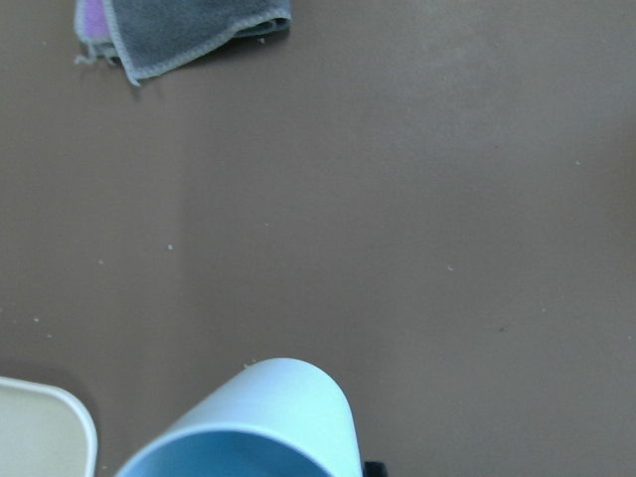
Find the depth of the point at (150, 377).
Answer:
Around 27.4 cm.
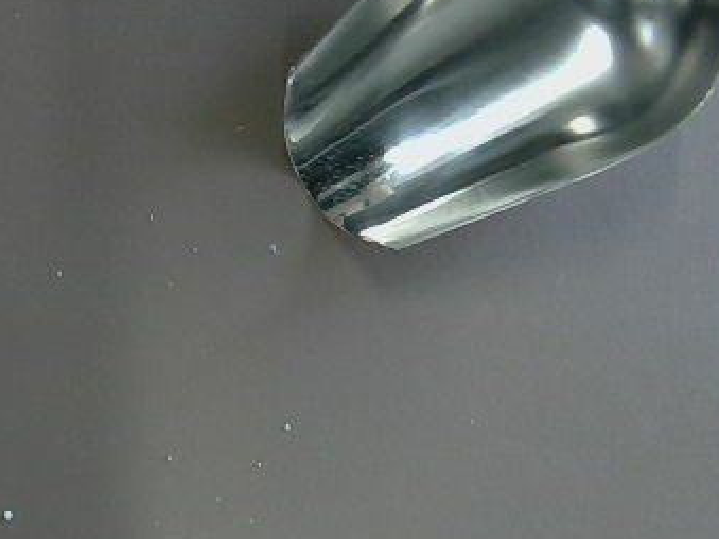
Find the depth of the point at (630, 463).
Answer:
Around 35.6 cm.
